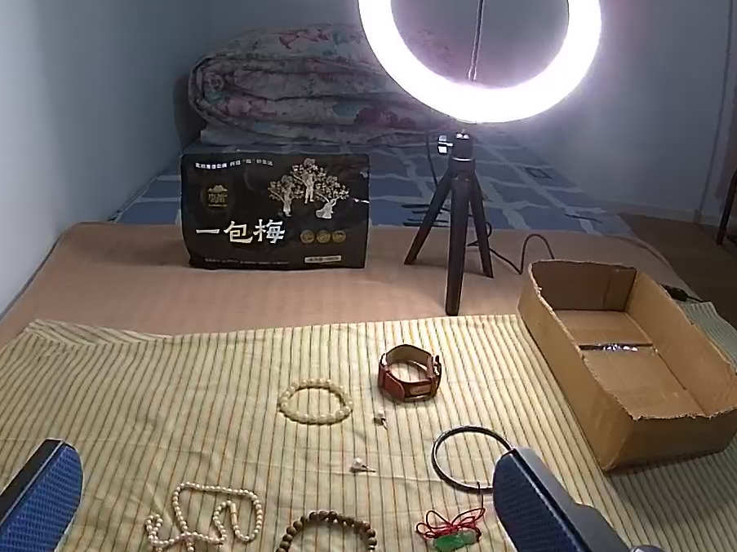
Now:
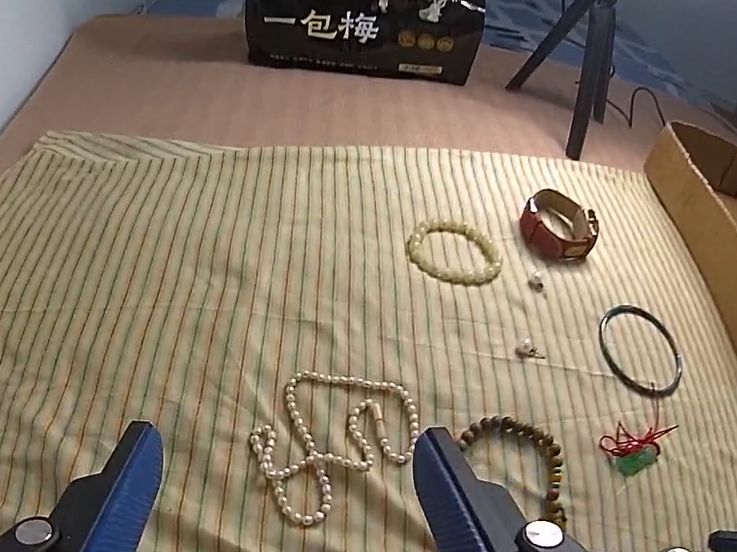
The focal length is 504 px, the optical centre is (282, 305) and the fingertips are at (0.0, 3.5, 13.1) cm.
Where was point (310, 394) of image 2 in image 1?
[189, 497]
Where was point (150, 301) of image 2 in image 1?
[93, 437]
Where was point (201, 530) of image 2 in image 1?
out of view
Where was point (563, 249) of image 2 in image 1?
[406, 390]
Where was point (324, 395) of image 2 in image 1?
[198, 498]
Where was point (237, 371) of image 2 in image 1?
[143, 482]
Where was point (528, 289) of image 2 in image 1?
[372, 424]
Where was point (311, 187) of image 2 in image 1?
[215, 363]
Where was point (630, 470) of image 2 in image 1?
[447, 548]
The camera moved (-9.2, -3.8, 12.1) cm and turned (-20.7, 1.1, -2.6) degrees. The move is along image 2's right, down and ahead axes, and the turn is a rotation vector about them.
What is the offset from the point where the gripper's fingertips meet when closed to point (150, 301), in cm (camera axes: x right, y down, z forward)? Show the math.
Same point in image 1: (93, 437)
Lens distortion: too large to triangulate
Depth: about 28.0 cm
Right of the camera: about -7.5 cm
Down from the camera: about -0.2 cm
From the fingertips = (right, down, depth) - fingertips = (-7.5, -0.2, 28.0) - (0.0, 3.5, 13.1) = (-7.5, -3.7, 14.9) cm
Would the fingertips close on that exact spot? no
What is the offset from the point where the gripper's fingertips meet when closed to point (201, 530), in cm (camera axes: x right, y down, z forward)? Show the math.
Same point in image 1: out of view, so can't triangulate
Depth: about 20.4 cm
Right of the camera: about -3.6 cm
Down from the camera: about 9.9 cm
From the fingertips = (right, down, depth) - fingertips = (-3.6, 9.9, 20.4) - (0.0, 3.5, 13.1) = (-3.6, 6.4, 7.3) cm
Would the fingertips close on that exact spot? no
